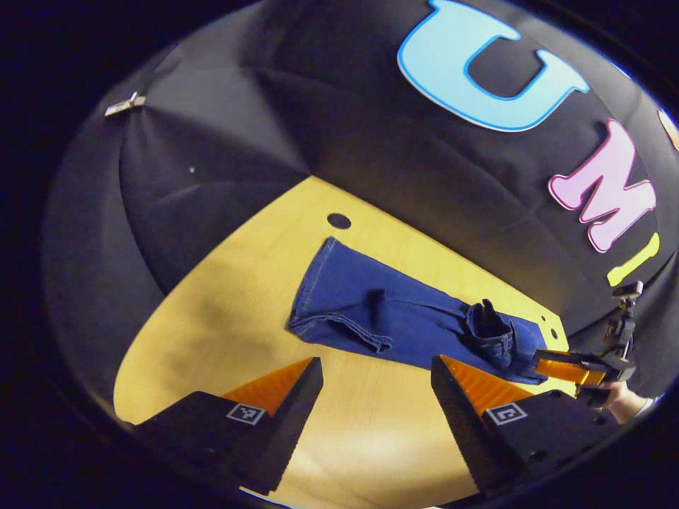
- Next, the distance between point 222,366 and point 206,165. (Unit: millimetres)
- It's about 501 millimetres.
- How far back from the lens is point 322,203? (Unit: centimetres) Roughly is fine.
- Its depth is about 47 centimetres.
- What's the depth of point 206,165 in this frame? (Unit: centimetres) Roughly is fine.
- Looks like 45 centimetres.
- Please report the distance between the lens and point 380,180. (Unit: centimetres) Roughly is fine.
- It's roughly 46 centimetres from the lens.
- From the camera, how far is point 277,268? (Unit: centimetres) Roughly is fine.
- It's roughly 32 centimetres from the lens.
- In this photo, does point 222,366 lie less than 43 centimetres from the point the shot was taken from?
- Yes
